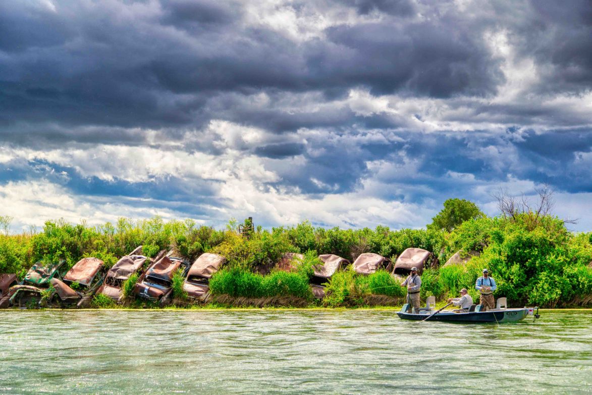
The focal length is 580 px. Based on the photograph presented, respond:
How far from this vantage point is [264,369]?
1234cm

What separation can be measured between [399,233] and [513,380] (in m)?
25.0

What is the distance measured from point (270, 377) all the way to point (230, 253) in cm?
2054

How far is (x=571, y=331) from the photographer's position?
18391 millimetres

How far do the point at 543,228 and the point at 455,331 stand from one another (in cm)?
1179

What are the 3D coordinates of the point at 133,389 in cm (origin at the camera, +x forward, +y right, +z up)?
(1030, -286, -338)

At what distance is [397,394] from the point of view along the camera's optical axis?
979 cm

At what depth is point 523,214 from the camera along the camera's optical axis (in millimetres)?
31016

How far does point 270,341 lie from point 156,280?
1501 centimetres

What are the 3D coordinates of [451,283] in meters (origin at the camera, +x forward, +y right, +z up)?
(28.55, 7.59, -4.20)

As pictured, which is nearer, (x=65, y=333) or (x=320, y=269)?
(x=65, y=333)

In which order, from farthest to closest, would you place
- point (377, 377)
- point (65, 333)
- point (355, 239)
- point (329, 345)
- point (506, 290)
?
point (355, 239) > point (506, 290) > point (65, 333) > point (329, 345) > point (377, 377)

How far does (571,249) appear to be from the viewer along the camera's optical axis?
91.3 ft

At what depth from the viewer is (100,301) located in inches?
1177

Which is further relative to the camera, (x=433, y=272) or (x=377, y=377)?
(x=433, y=272)

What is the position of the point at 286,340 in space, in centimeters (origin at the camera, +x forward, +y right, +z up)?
(1700, -26, -416)

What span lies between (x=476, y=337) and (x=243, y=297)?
15.0 metres

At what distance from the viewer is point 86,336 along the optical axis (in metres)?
18.1

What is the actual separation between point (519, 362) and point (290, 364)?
5.02 meters

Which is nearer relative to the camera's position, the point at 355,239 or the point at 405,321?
the point at 405,321

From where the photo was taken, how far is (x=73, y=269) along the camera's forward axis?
102 feet

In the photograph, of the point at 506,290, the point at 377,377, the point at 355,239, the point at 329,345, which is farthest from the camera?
the point at 355,239

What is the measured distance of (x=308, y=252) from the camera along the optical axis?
3178 cm
